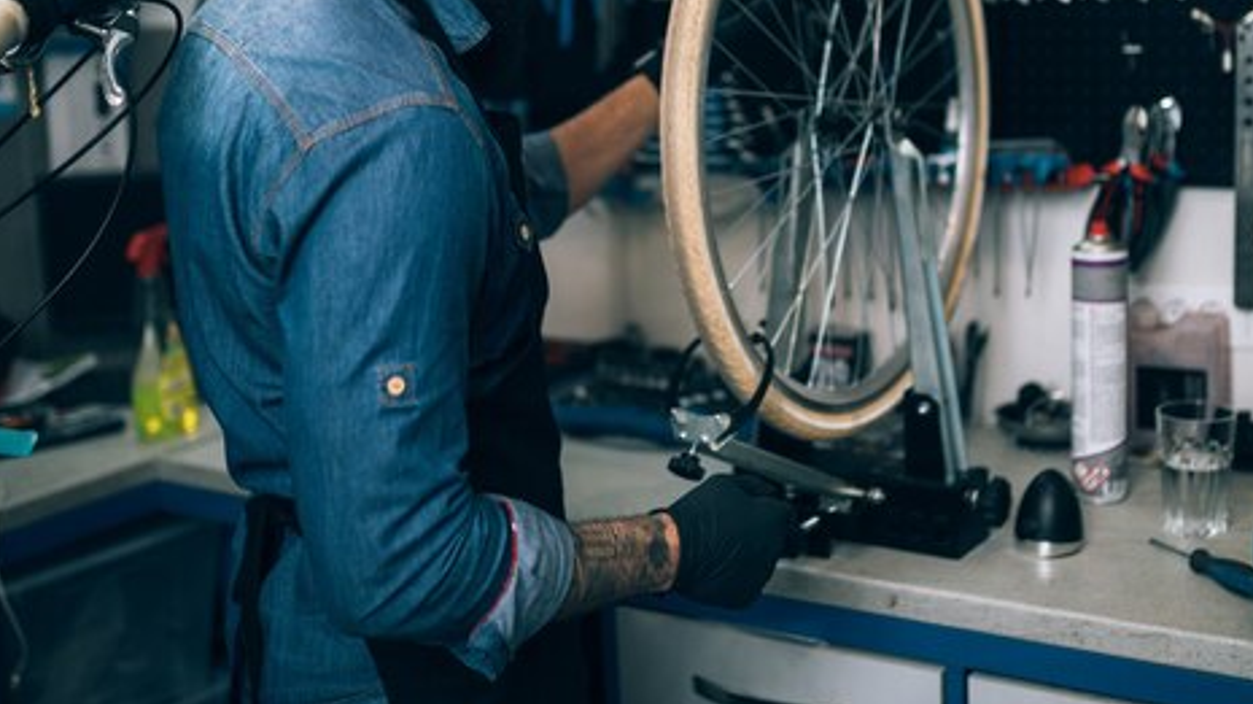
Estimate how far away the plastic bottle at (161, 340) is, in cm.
225.2
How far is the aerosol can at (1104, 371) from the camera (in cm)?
180.8
